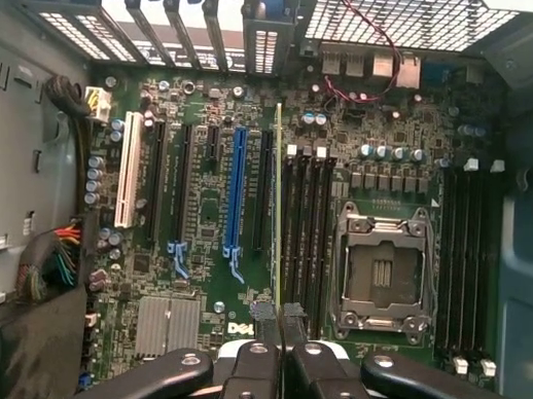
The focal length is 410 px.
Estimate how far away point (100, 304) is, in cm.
30.5
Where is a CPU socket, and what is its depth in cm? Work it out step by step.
Pixel: (383, 262)
Edge pixels: (379, 331), (387, 219)
Size in pixels = sqrt((387 - 379)**2 + (331 - 219)**2) = 112 px
True size ~ 8.4 cm
Distance = focal length * true size / size in pixels = 410 * 8.4 / 112 = 30.8 cm
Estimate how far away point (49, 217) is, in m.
0.274
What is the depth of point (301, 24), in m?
0.259
